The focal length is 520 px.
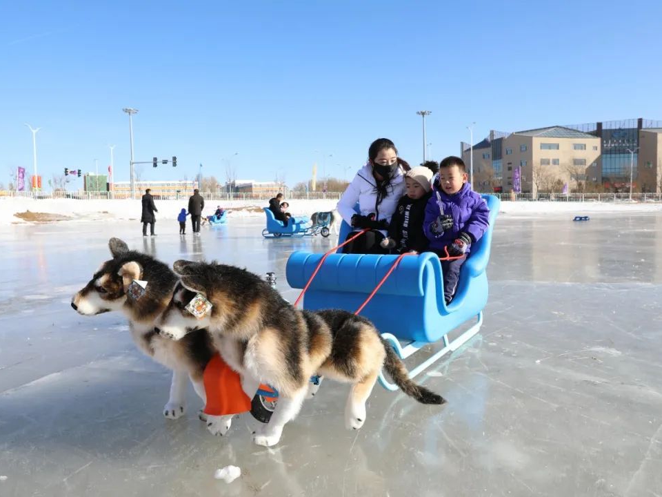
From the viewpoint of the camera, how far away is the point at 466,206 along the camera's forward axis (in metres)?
3.48

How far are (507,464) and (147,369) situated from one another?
2212 mm

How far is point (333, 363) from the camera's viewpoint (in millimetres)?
2199

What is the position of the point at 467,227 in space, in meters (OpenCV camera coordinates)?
(0.90, -0.14, 3.41)

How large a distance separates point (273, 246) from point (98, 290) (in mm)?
9570

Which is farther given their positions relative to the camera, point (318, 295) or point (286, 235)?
point (286, 235)

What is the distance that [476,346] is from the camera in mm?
3659

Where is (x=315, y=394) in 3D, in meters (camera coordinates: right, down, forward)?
(-0.08, 0.78, 2.79)

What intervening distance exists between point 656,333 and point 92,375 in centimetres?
392

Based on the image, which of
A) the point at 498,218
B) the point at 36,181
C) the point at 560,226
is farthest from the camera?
the point at 36,181

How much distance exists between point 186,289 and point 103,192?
43667mm

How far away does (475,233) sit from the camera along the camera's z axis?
3362 mm

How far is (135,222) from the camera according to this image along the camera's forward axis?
25387 mm

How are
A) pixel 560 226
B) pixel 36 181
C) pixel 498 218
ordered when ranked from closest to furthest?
pixel 560 226, pixel 498 218, pixel 36 181

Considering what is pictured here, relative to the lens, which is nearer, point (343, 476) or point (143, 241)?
point (343, 476)

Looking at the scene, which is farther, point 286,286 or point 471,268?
point 286,286

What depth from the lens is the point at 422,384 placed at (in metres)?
2.96

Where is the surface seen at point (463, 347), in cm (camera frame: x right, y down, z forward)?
(93, 69, 365)

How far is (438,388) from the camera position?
288 cm

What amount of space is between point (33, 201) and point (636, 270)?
30.1m

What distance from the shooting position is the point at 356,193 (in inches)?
160

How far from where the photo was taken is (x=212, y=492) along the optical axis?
6.18 ft

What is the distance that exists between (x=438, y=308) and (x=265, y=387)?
1306mm
